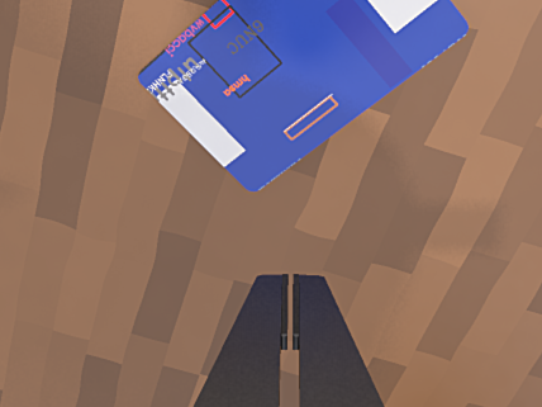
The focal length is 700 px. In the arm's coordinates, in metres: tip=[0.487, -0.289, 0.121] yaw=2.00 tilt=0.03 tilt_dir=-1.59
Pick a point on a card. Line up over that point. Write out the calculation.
Card: at (305, 41)
Where the gripper would land: (298, 138)
Offset right in the image ≈ 0.001 m
Offset up in the image ≈ 0.031 m
Image right, in the arm's axes = (cos(yaw), sin(yaw)) = (cos(2.00), sin(2.00)) = (-0.416, 0.909)
Image up, in the arm's axes = (-sin(yaw), cos(yaw)) = (-0.909, -0.416)
Move = offset right × image right + offset up × image up = 0.001 × (-0.416, 0.909) + 0.031 × (-0.909, -0.416) = (-0.029, -0.012) m
New position = tip + move = (0.487, -0.289) + (-0.029, -0.012) = (0.458, -0.301) m
Length of the move = √((-0.029)² + (-0.012)²) = 0.031 m
Lined up before the move (within 0.02 m)? 0.031 ≥ 0.02, so no
